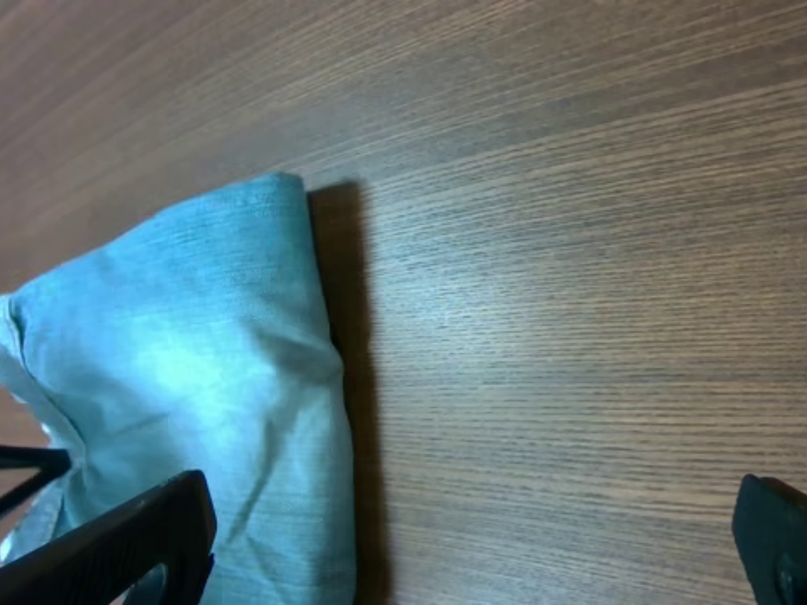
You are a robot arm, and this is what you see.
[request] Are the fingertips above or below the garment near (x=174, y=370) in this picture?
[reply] The fingertips appear below the garment near (x=174, y=370) in the picture.
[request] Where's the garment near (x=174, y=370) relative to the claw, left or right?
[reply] Left, judging by the image.
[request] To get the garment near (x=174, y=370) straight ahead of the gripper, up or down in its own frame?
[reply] The gripper should go down.
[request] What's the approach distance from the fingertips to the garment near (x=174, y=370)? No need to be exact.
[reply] 0.17 metres ahead.
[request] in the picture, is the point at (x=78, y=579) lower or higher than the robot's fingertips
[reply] The point at (x=78, y=579) is lower in the picture.
